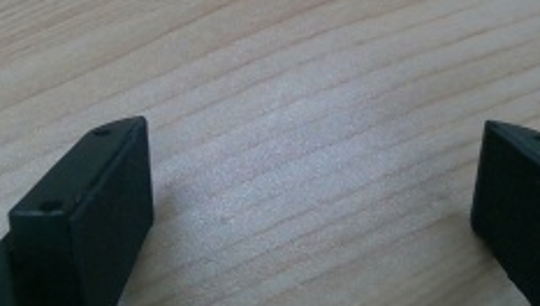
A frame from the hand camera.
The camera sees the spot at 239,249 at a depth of 10cm.
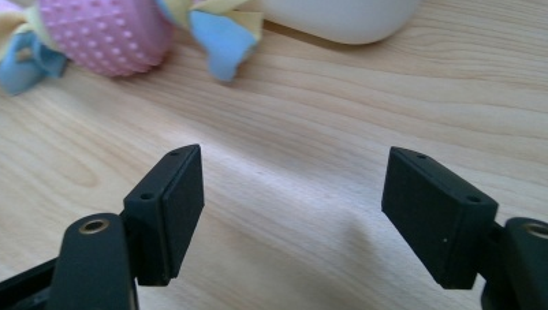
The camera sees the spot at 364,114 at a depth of 14cm.
